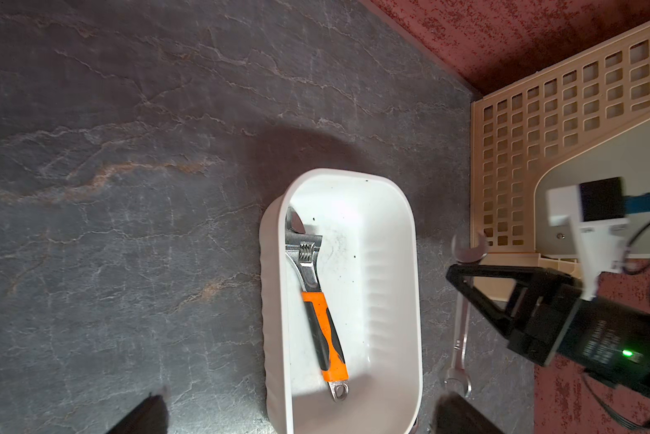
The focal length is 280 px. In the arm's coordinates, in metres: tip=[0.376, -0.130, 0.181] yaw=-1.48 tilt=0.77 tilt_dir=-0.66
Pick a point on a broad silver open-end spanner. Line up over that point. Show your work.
Broad silver open-end spanner: at (456, 362)
Going straight down, the gripper lands at: (191, 324)
Error right in the picture ~ 0.392 m
Error up in the picture ~ -0.095 m
Picture right, in the arm's axes = (cos(yaw), sin(yaw)) = (cos(-1.48), sin(-1.48)) = (0.091, -0.996)
Picture up, in the arm's axes = (-sin(yaw), cos(yaw)) = (0.996, 0.091)
Move = error right * picture right + error up * picture up = 0.392 * (0.091, -0.996) + (-0.095) * (0.996, 0.091) = (-0.059, -0.399) m
Target = tip + move = (0.376, -0.130) + (-0.059, -0.399) = (0.317, -0.529) m
Distance to move = sqrt((-0.059)**2 + (-0.399)**2) = 0.403 m
Lined up to begin with (within 0.02 m)? 0.403 >= 0.02, so no
